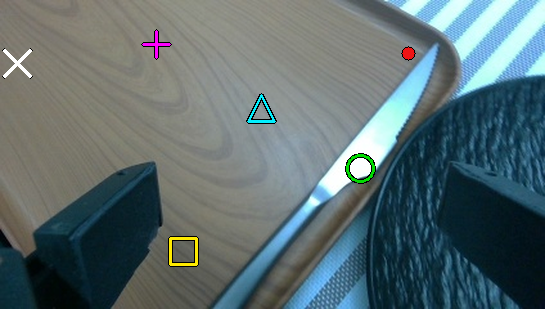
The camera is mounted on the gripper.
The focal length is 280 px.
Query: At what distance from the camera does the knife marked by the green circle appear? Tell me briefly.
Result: The depth is 16.1 cm.
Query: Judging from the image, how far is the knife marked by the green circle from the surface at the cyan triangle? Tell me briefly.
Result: I get 7.2 cm.
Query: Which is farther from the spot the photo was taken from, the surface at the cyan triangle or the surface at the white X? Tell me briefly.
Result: The surface at the white X is farther.
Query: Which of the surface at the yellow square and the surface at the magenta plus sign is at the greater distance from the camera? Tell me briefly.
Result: The surface at the magenta plus sign, it's more distant.
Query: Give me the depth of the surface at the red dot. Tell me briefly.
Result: That's 18.5 cm.
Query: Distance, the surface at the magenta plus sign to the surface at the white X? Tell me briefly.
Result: Approximately 11.1 cm.
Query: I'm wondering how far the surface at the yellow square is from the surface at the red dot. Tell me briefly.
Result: They're about 18.9 cm apart.
